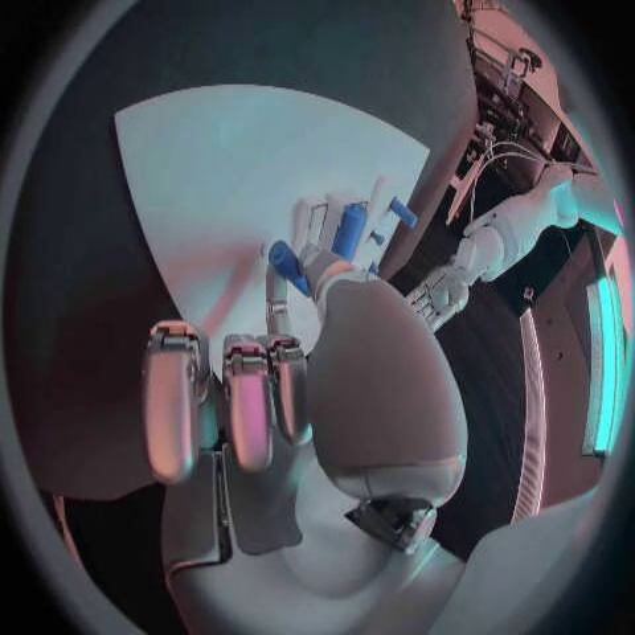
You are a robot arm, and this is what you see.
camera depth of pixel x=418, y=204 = 0.359 m
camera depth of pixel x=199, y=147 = 0.064 m
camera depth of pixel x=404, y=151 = 0.183 m
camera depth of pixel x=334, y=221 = 0.157 m
